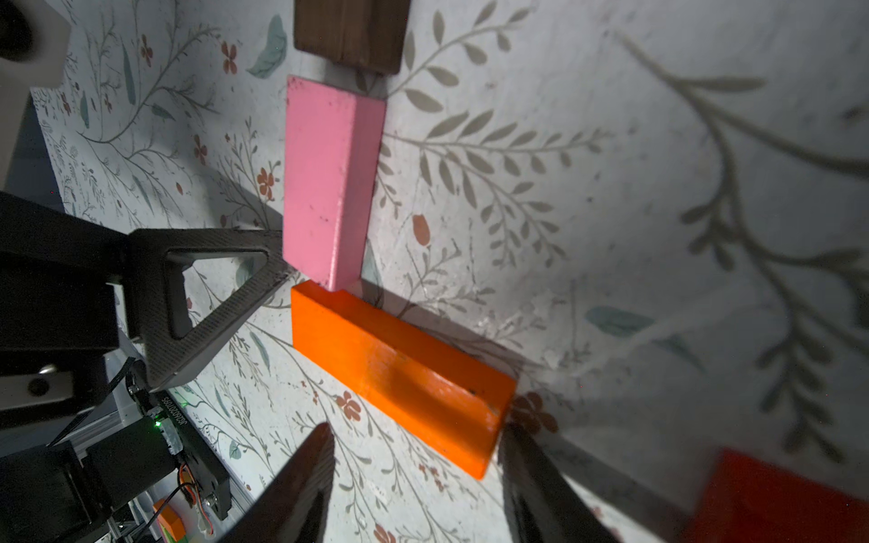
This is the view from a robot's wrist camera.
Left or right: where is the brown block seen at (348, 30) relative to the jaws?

Left.

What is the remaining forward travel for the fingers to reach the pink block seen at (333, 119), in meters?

0.033 m.

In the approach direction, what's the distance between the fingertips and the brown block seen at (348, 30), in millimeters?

31 mm.

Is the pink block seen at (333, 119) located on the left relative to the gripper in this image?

Yep.

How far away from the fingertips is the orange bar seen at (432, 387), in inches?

0.7 in.

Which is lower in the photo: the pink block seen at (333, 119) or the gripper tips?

The gripper tips.

